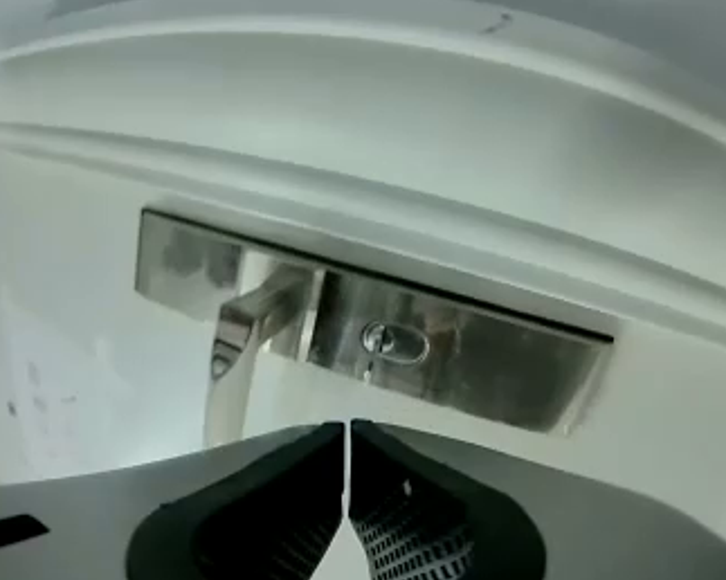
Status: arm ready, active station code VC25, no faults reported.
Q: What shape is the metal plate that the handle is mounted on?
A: It is a long, narrow rectangle.
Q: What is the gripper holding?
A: Nothing
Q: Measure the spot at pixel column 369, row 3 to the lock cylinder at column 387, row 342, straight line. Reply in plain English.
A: It comes to 16.4 centimeters.
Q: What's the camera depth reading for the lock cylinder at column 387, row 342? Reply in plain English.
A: Around 18.7 centimeters.
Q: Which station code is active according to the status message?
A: VC25
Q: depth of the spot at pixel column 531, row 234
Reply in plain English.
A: 13.6 centimeters from the camera.
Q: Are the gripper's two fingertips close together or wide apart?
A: Close together
